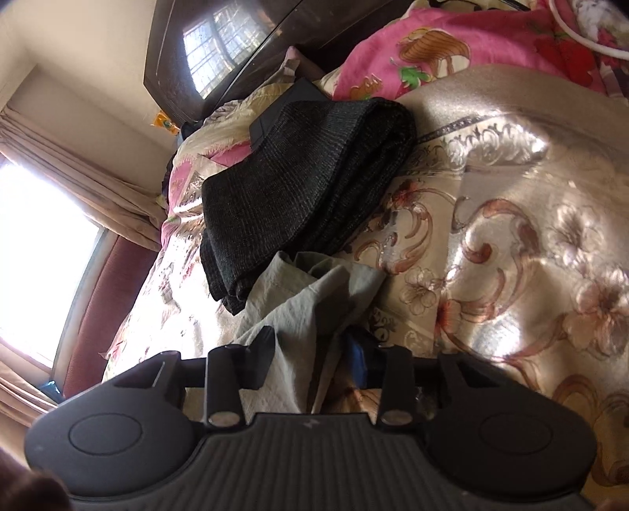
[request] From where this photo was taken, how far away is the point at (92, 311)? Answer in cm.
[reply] 176.8 cm.
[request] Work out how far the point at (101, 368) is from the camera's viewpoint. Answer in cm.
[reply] 175.5 cm.
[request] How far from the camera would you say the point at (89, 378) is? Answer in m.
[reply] 1.704 m.
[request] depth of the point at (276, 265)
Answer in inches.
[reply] 7.5 in.
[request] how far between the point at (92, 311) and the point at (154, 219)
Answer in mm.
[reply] 869 mm.
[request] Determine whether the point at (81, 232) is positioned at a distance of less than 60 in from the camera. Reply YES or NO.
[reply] NO.
